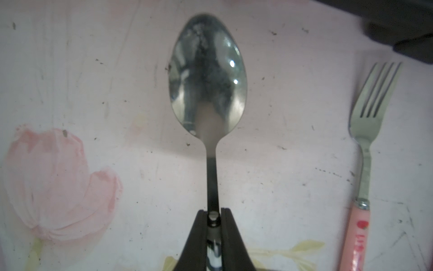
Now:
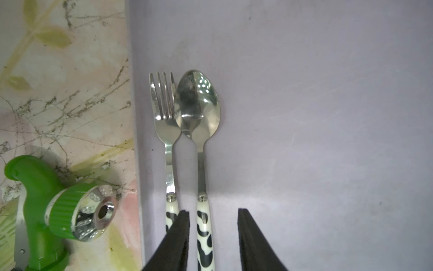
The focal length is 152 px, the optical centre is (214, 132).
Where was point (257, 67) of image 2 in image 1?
out of view
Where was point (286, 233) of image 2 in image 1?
out of view
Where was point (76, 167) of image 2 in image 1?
out of view
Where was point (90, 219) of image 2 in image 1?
out of view
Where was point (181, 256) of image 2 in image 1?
on the gripper
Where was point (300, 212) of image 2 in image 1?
out of view
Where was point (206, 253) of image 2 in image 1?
out of view
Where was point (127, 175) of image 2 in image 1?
out of view
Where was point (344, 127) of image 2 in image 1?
out of view
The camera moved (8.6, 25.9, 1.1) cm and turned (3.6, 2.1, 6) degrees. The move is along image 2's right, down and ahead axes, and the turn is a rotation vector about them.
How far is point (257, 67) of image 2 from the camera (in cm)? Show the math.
Same point in image 1: out of view, so can't triangulate
Depth by eye ≈ 13.1 cm
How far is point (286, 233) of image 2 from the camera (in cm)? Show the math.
Same point in image 1: out of view, so can't triangulate
Depth by eye ≈ 14.4 cm
